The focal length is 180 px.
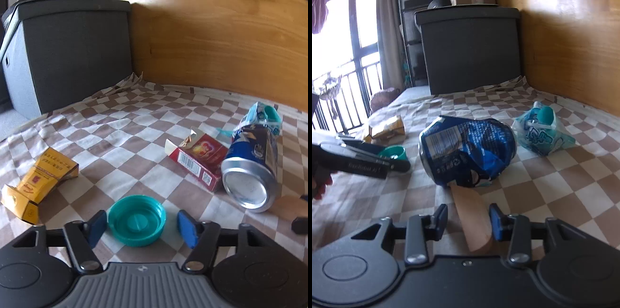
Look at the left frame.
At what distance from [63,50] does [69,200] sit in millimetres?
403

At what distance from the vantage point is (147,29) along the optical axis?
0.478 meters

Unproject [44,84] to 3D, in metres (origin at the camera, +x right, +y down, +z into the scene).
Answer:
(-0.271, -0.186, 0.361)

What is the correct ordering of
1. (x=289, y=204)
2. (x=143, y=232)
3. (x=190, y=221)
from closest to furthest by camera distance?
(x=190, y=221)
(x=143, y=232)
(x=289, y=204)

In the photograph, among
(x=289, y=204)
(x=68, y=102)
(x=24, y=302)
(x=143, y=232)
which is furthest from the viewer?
(x=68, y=102)

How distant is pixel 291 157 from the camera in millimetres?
229

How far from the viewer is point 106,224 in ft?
0.447

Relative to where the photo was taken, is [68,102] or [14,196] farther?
[68,102]

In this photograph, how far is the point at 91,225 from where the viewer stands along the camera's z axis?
10.0 cm

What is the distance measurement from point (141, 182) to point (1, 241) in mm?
179

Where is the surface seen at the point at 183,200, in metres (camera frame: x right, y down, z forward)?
(0.031, 0.046, 0.175)

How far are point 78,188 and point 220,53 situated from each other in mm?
458

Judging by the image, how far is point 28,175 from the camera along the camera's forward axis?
165 millimetres

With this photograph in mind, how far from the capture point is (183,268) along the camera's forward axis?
5.7 cm

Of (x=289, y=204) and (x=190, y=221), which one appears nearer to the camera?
(x=190, y=221)

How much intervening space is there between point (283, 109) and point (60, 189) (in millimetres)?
492

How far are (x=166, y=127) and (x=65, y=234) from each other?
0.263 meters

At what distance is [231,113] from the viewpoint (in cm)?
37.4

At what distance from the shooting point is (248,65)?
364mm

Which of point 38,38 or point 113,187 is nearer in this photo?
point 113,187

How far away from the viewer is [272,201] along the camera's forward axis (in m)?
0.133

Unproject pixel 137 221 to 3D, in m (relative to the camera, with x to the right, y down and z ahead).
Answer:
(-0.013, 0.057, 0.142)

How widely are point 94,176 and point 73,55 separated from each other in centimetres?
37.6
